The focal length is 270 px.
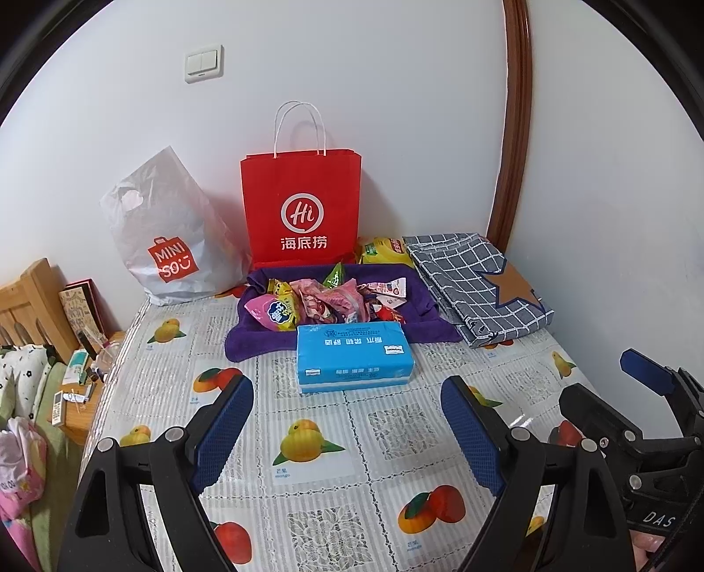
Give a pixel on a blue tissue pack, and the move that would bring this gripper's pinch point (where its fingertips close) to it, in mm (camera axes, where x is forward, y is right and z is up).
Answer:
[354,357], offset (213, 10, -31)

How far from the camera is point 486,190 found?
670 mm

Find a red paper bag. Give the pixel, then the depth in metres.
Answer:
(300, 207), 0.495 metres

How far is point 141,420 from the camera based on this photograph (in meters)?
0.285

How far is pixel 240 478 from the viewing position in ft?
0.819

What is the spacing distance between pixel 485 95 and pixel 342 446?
848 millimetres

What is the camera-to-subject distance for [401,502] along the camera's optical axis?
0.240 meters

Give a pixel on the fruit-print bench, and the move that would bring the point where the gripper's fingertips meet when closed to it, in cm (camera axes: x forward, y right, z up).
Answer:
(352, 440), offset (17.5, 0.7, -13.2)

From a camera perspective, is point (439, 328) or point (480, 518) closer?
point (480, 518)

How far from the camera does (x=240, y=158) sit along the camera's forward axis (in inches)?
19.87

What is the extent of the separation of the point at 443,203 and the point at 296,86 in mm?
485

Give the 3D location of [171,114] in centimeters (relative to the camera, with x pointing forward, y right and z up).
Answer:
(39.1, -39.0, 42.6)

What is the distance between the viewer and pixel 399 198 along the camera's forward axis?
2.114ft

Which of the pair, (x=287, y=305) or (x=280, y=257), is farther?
(x=280, y=257)

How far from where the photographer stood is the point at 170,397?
1.072 ft

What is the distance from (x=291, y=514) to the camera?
0.225 m

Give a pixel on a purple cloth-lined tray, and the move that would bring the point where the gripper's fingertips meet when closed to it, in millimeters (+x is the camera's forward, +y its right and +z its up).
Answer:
[258, 340], offset (269, -135, -19)

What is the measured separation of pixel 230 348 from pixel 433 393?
31.4 cm

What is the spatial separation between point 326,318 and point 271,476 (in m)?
0.264

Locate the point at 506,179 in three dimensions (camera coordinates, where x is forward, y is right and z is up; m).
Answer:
(0.616, 0.456, 0.362)

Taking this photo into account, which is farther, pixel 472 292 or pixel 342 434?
pixel 472 292
